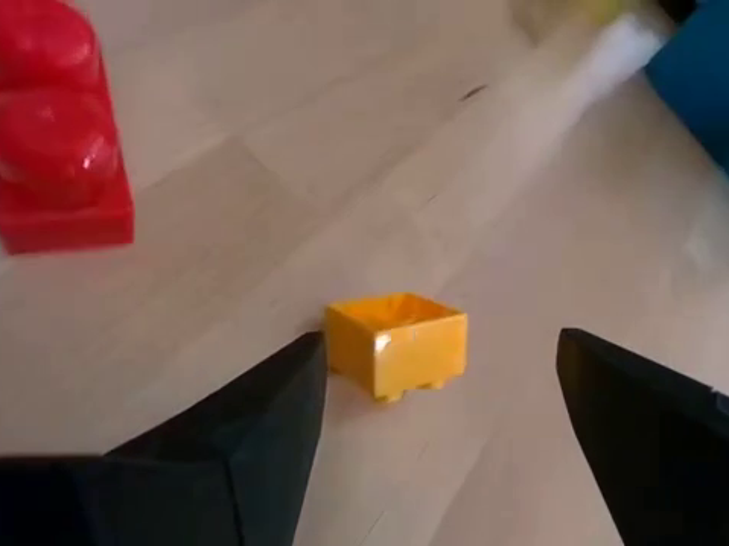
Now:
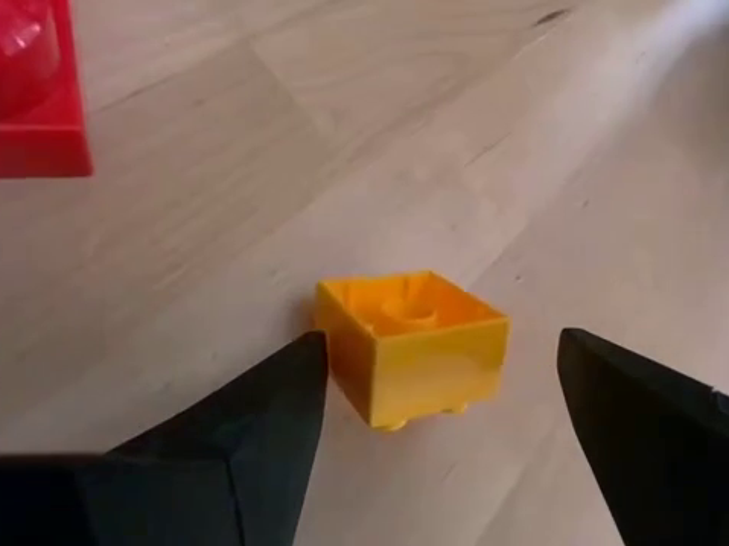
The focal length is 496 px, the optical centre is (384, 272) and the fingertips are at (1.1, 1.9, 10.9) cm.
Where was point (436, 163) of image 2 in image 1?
[392, 213]
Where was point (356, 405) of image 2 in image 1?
[361, 382]
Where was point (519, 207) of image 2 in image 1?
[463, 240]
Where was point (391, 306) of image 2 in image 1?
[382, 314]
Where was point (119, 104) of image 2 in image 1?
[144, 192]
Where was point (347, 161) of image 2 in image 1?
[324, 218]
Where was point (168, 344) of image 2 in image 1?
[204, 361]
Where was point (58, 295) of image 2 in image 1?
[118, 332]
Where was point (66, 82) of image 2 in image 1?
[120, 181]
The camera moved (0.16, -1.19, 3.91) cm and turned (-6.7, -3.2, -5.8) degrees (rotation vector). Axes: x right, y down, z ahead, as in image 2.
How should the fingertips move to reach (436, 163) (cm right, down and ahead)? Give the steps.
Same point in image 1: (392, 213)
Lens distortion: small
Corrected for the turn = (392, 213) rotated by (6.7, 3.2, 5.8) degrees = (429, 155)
Shift in y = 155 - 163 = -8 px, too small to triangulate
Estimated depth ~ 16.0 cm
Right of the camera = (x - centre x) * depth / focal length = (436 - 384) * 16.0 / 496 = 1.7 cm
Down from the camera = (y - centre y) * depth / focal length = (163 - 272) * 16.0 / 496 = -3.5 cm
Offset = (right, down, depth) - fingertips = (1.7, -3.5, 16.0) - (1.1, 1.9, 10.9) = (0.6, -5.4, 5.1) cm
Between the fingers? no
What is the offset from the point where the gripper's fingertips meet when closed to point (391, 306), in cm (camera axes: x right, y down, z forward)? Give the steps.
Same point in image 1: (382, 314)
Lens distortion: small
Corrected for the turn = (382, 314) rotated by (6.7, 3.2, 5.8) degrees = (408, 257)
Shift in y = 257 - 306 = -49 px
Pixels from centre = 257 - 272 = -15 px
Depth = (focal length * move down - pixels from centre * move ahead) / shift = (496 * (-1.19) - (-15) * 3.91) / (-49) = (-590.24 - (-58.65)) / (-49) = -531.59 / (-49) = 10.8 cm
Right of the camera = (x - centre x) * depth / focal length = (391 - 384) * 10.8 / 496 = 0.2 cm
Down from the camera = (y - centre y) * depth / focal length = (306 - 272) * 10.8 / 496 = 0.7 cm
Offset = (right, down, depth) - fingertips = (0.2, 0.7, 10.8) - (1.1, 1.9, 10.9) = (-0.9, -1.2, -0.1) cm
Between the fingers? maybe
